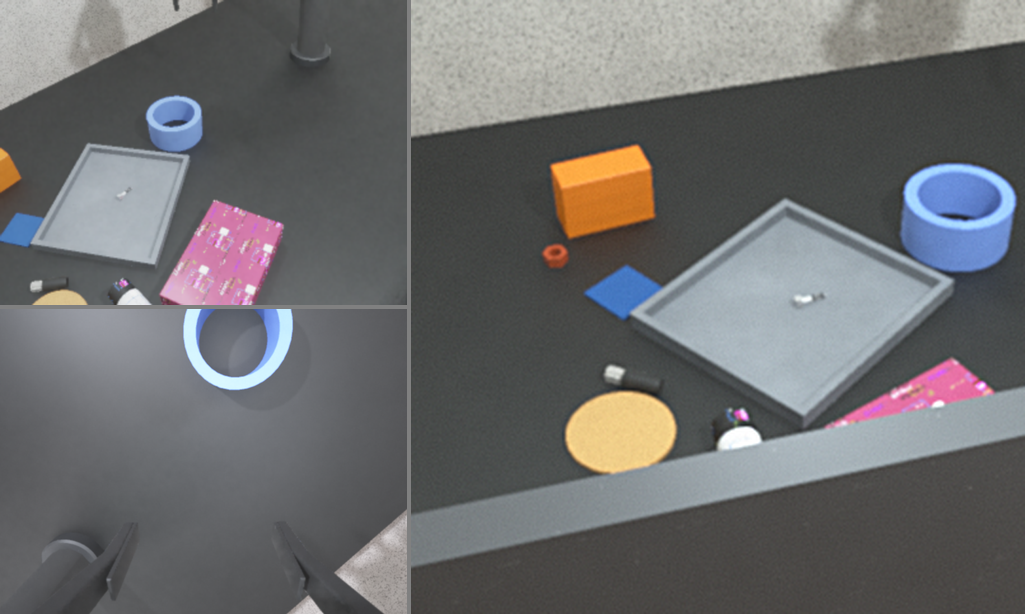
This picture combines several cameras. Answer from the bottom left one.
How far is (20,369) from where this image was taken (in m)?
0.26

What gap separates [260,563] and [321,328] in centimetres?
32.2

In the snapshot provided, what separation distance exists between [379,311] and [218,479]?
0.831ft

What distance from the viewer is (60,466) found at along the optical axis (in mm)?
303

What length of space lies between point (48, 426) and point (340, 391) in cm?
36.3

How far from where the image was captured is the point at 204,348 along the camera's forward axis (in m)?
0.25

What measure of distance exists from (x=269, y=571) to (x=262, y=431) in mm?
223

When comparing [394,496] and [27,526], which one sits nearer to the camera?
[394,496]

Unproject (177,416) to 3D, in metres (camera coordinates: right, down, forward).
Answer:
(-0.032, -0.056, 0.274)

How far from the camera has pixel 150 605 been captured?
38.0 centimetres

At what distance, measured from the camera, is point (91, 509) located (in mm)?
323

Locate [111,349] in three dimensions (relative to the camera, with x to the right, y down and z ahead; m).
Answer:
(-0.106, -0.129, 0.253)

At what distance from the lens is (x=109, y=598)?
37.9cm

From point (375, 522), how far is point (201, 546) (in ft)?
0.82

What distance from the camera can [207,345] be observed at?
0.25 metres

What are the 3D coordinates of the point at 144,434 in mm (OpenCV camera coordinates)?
(-76, -35, 283)

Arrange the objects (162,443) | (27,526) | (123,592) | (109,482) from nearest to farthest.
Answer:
(162,443) < (109,482) < (27,526) < (123,592)

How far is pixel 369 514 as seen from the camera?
30.6 cm

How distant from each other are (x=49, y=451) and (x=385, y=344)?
0.42 meters

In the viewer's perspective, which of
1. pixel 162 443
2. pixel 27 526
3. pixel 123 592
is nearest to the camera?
pixel 162 443

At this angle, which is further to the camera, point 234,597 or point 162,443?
point 234,597

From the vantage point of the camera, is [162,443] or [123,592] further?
[123,592]

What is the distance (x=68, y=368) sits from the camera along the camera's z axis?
0.859ft
